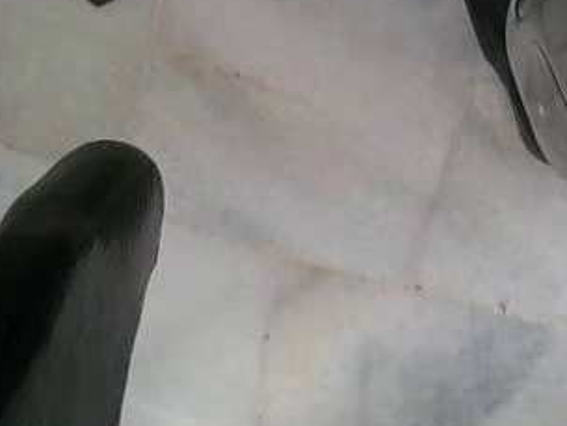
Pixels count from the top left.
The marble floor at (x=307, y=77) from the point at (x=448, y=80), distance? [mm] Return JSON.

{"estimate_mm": 115}

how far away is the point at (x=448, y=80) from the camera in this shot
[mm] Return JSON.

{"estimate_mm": 581}

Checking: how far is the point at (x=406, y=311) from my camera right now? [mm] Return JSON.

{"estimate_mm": 656}

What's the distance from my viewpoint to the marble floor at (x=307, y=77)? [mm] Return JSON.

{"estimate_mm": 603}

